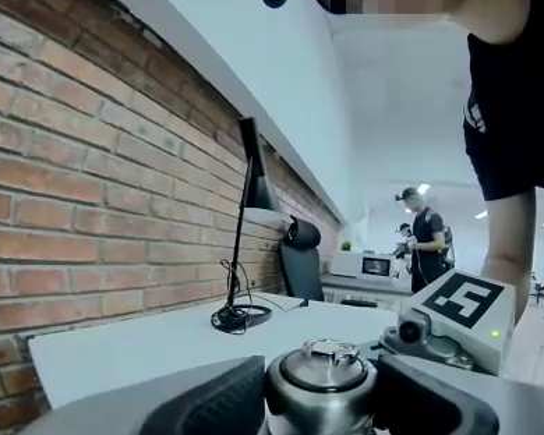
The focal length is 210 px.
Q1. I'd like to know the distance between the lid at (320, 388) and the surface at (295, 427).
A1. 0.03 meters

Q2. Is it the case that the lid at (320, 388) is closer to the camera than the surface at (262, 280)?
A2. yep

Q3. Compute the depth difference, the surface at (354, 140) minus the surface at (295, 427).
A3. 2.80 meters

Q4. What's the 3D distance the surface at (354, 140) to the surface at (318, 212)?
A4. 1.63 meters

Q5. So how far away from us is the surface at (403, 135) in this picture?
A5. 2.55 meters

Q6. Check which of the surface at (345, 220) and the surface at (318, 212) is farther from the camera.
A6. the surface at (345, 220)

Q7. Camera distance of the surface at (144, 172)?
A7. 0.53 meters

